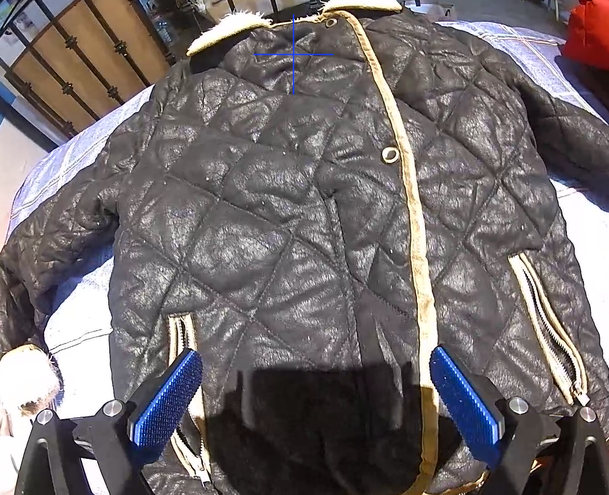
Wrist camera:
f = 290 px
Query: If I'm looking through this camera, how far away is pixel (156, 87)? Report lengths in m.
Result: 0.302m
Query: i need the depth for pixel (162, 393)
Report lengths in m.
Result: 0.074m
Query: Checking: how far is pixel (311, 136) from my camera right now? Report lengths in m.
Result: 0.219m
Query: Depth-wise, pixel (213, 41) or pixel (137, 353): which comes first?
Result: pixel (137, 353)
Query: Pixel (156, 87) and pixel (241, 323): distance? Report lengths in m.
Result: 0.327m
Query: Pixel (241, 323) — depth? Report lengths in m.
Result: 0.202m
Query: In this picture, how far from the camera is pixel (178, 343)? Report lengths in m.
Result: 0.196m
